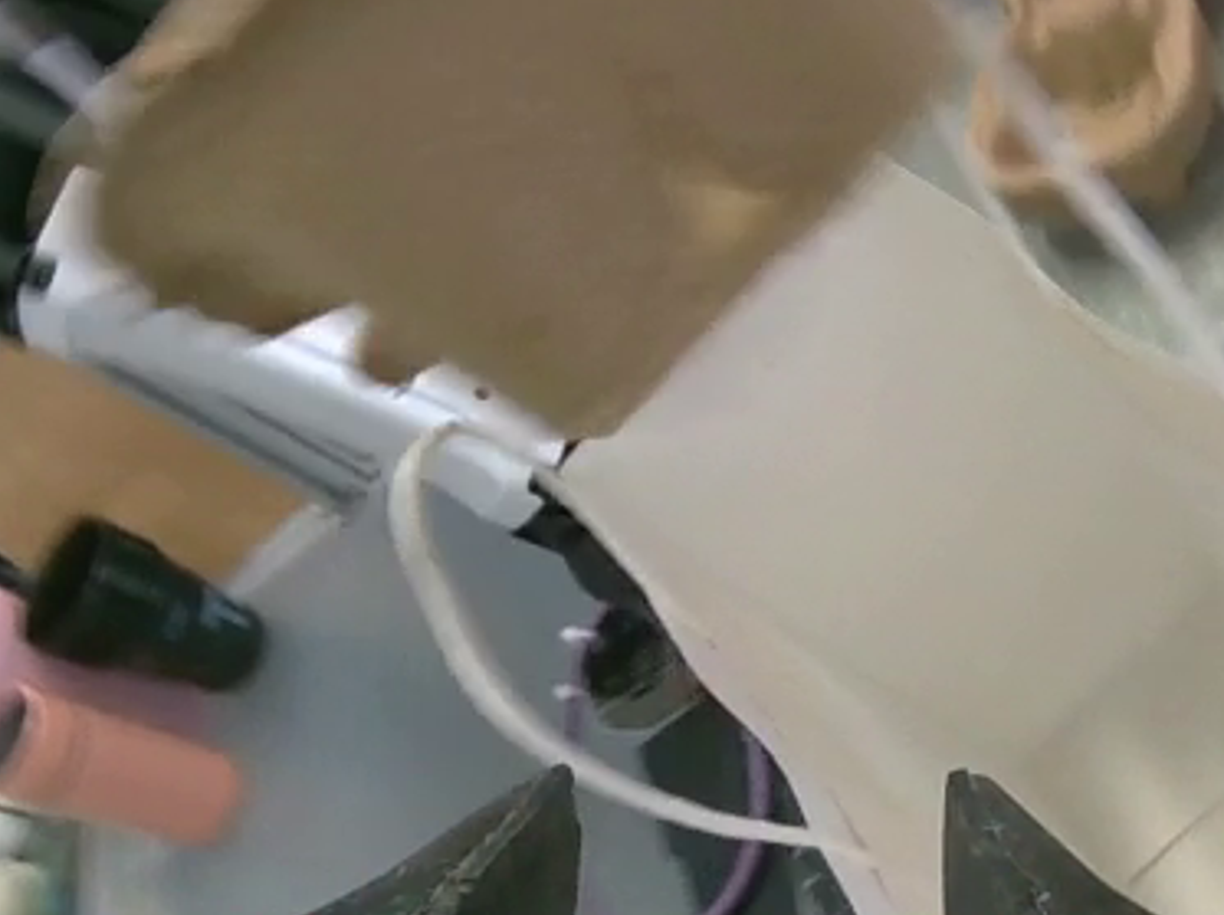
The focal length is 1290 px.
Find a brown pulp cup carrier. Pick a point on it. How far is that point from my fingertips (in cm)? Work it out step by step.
Where the fingertips would meet: pixel (753, 802), depth ~ 14.9 cm
Brown pulp cup carrier: pixel (523, 109), depth ~ 11.6 cm
Ahead = object depth - fingertip depth = 11.6 - 14.9 = -3.3 cm
Right of the fingertips ~ -2.0 cm
Down from the fingertips ~ -6.6 cm
Distance = sqrt(ahead**2 + right**2 + down**2) = sqrt((-3.3)**2 + (-2.0)**2 + (-6.6)**2) = 7.6 cm
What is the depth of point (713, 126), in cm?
12.3
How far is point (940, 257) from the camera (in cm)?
33.9
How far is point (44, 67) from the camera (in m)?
0.442
